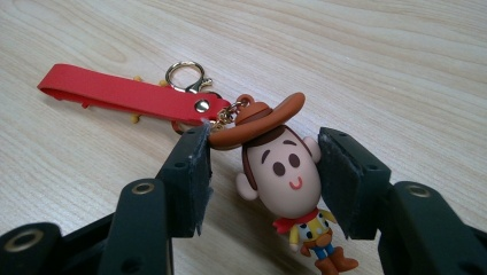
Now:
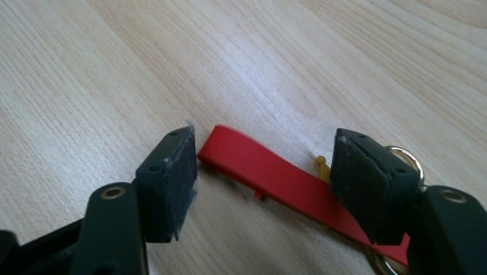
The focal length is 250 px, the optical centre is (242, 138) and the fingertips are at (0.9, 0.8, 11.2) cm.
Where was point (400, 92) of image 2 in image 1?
[190, 28]
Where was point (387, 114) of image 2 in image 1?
[181, 44]
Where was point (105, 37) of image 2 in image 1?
out of view
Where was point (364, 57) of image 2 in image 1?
[163, 13]
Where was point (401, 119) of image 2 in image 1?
[191, 45]
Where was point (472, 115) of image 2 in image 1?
[246, 29]
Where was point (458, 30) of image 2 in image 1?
out of view
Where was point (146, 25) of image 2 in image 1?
out of view
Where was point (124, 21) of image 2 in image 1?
out of view
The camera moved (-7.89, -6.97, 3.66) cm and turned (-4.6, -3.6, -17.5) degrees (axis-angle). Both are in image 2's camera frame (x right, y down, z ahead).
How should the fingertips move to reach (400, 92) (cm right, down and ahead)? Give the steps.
Match in image 1: (190, 28)
Lens distortion: small
With the camera's turn undone = (190, 28) rotated by (4.6, 3.6, 17.5) degrees = (244, -4)
Disparity in x = 244 - 400 = -156 px
Pixels from centre = 244 - 242 = 2 px
Depth = (focal length * move right - pixels from centre * move ahead) / disparity = (250 * (-7.89) - 2 * 3.66) / (-156) = (-1972.5 - 7.32) / (-156) = -1979.82 / (-156) = 12.7 cm
Right of the camera = (x - centre x) * depth / focal length = (400 - 242) * 12.7 / 250 = 8.0 cm
Down from the camera = (y - centre y) * depth / focal length = (92 - 138) * 12.7 / 250 = -2.3 cm
Offset = (right, down, depth) - fingertips = (8.0, -2.3, 12.7) - (0.9, 0.8, 11.2) = (7.1, -3.1, 1.5) cm
Would the fingertips close on that exact spot? no
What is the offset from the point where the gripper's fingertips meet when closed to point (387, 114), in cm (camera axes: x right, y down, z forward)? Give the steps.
Match in image 1: (181, 44)
Lens distortion: small
With the camera's turn undone = (181, 44) rotated by (4.6, 3.6, 17.5) degrees = (230, 9)
Disparity in x = 230 - 387 = -157 px
Pixels from centre = 230 - 242 = -12 px
Depth = (focal length * move right - pixels from centre * move ahead) / disparity = (250 * (-7.89) - (-12) * 3.66) / (-157) = (-1972.5 - (-43.92)) / (-157) = -1928.58 / (-157) = 12.3 cm
Right of the camera = (x - centre x) * depth / focal length = (387 - 242) * 12.3 / 250 = 7.1 cm
Down from the camera = (y - centre y) * depth / focal length = (114 - 138) * 12.3 / 250 = -1.2 cm
Offset = (right, down, depth) - fingertips = (7.1, -1.2, 12.3) - (0.9, 0.8, 11.2) = (6.2, -2.0, 1.1) cm
Would the fingertips close on that exact spot? no
